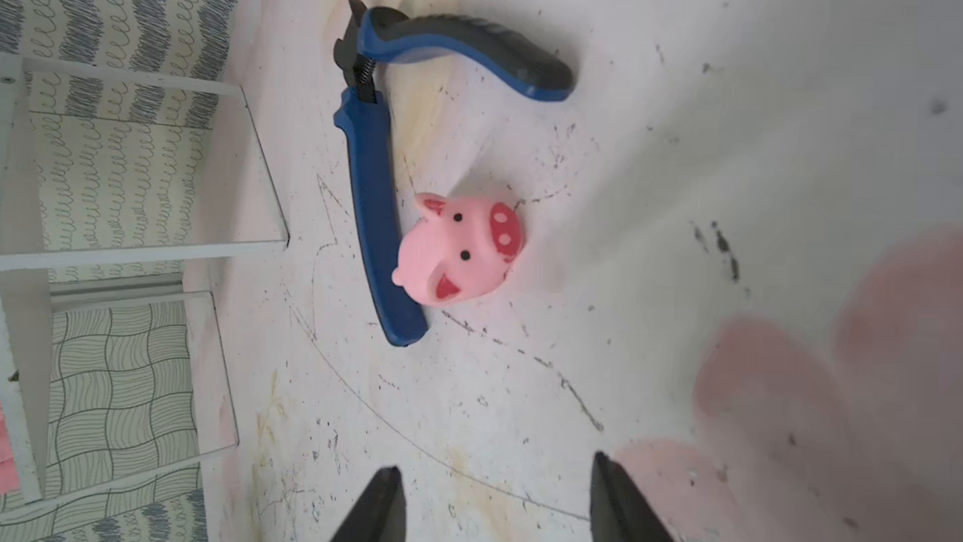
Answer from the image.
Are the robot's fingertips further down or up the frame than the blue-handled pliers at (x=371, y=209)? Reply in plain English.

In the frame, the robot's fingertips appear further down.

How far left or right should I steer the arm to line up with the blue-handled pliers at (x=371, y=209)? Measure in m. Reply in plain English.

The left-right offset of the blue-handled pliers at (x=371, y=209) with respect to the end effector is 0.055 meters to the left.

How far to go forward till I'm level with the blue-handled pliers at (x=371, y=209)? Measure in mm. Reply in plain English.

Counting only the direction the gripper points, the blue-handled pliers at (x=371, y=209) is ahead of the jaw tips by 123 millimeters.

